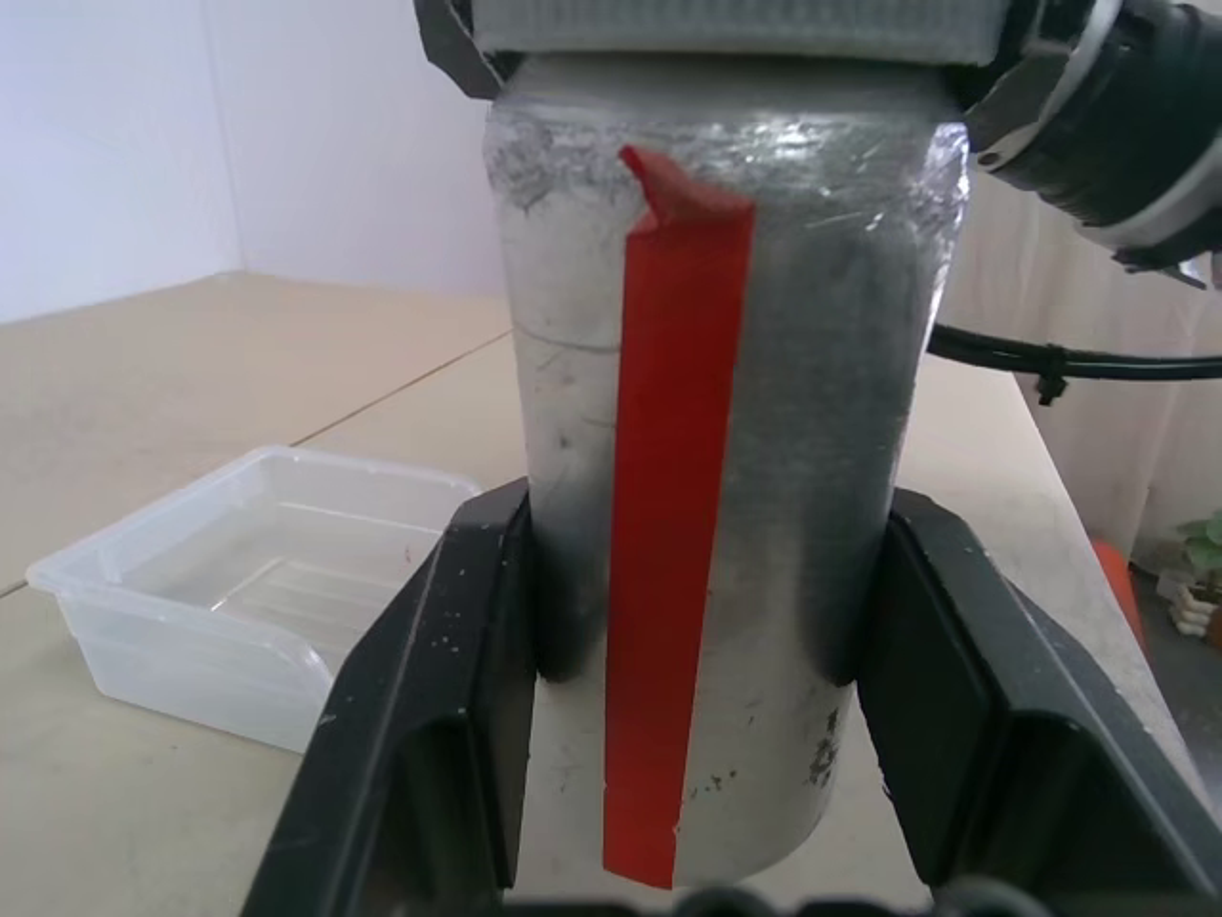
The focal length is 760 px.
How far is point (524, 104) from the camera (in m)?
0.066
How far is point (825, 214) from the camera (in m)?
0.061
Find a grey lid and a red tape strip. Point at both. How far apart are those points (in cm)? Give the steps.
Grey lid: pixel (888, 39), depth ≈ 5.8 cm
Red tape strip: pixel (690, 247), depth ≈ 6.2 cm
Offset across the image ≈ 2.2 cm
Depth offset = 6.2 - 5.8 = 0.4 cm
Total distance = √(offset across the image² + depth offset²) = √(2.2² + 0.4²) = 2.2 cm
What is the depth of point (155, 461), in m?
0.389
